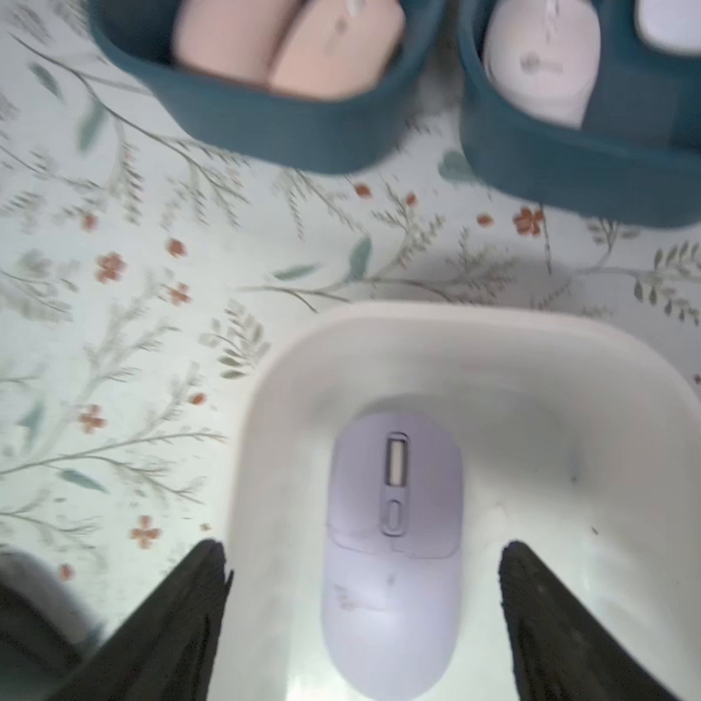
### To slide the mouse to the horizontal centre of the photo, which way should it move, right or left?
Left.

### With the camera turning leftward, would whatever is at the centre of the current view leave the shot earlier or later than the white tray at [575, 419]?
Later.

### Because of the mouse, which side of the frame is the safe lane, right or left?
Left.

